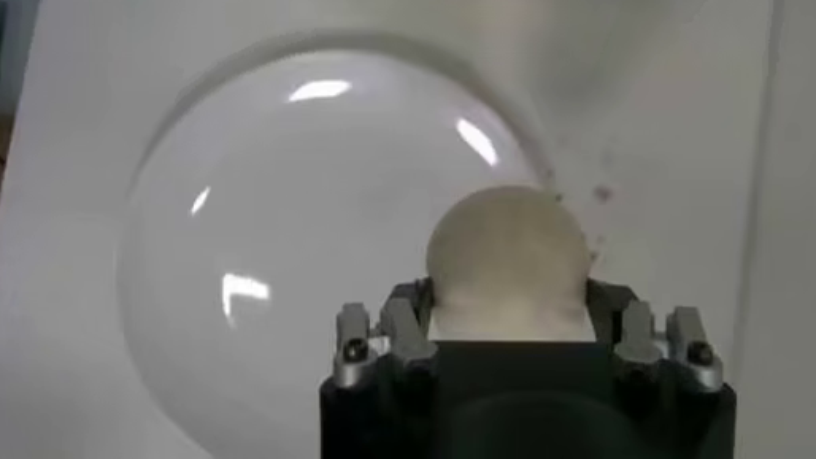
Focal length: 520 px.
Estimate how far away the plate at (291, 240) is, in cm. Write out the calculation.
True size ≈ 29.9 cm
Edges: (159, 397), (424, 68)
Apparent size = √((424 - 159)² + (397 - 68)²) = 422 px
Distance from the camera = focal length · true size / apparent size = 520 · 29.9 / 422 = 36.8 cm
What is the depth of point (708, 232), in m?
0.47
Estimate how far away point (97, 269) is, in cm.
37.1
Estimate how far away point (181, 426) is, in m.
0.36
